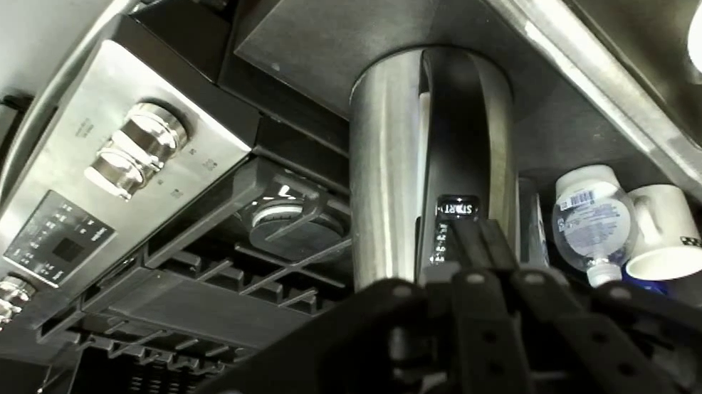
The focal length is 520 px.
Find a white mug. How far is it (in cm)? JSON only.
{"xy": [667, 232], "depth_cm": 56.8}
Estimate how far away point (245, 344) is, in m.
0.89
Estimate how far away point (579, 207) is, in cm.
56.6
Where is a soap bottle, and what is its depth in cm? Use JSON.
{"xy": [593, 221], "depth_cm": 55.6}
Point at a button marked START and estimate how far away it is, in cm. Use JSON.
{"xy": [458, 207], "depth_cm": 30.3}
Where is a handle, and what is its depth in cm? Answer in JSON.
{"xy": [457, 119], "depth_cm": 31.4}
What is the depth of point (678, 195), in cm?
60.1
